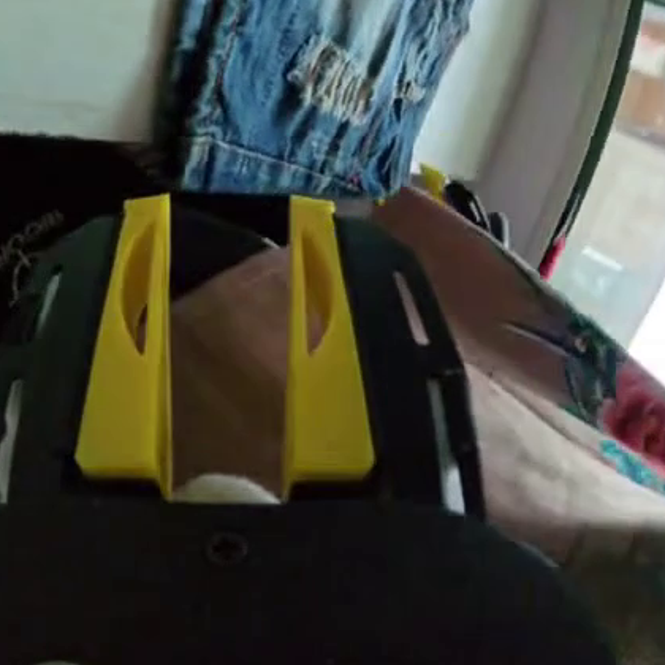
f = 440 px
The spot at column 263, row 572 is how far from the camera? Answer in a sentence.
The depth is 5.4 cm.
What distance is the spot at column 41, row 447 from the camera at? Tell me briefly.
Looks like 6.3 cm.
how far the spot at column 342, row 433 from the spot at column 41, row 447
Tell me briefly.
About 5.0 cm, straight-line.
From the camera, how far is the spot at column 342, row 433? Answer in a sentence.
That's 7.7 cm.
